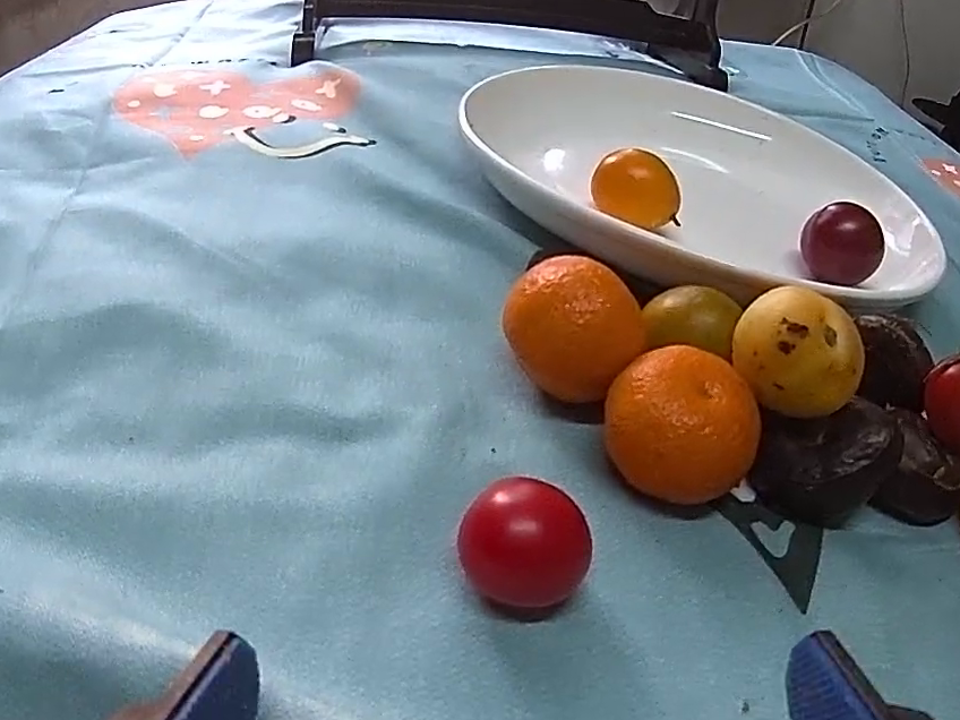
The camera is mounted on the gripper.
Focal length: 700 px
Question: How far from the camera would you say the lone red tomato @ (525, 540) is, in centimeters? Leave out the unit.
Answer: 15.3

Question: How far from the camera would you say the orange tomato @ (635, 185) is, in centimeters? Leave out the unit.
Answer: 28.0

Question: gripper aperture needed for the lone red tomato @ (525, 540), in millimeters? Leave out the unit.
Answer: 32

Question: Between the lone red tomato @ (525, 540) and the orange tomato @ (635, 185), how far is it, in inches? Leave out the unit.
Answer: 7.4

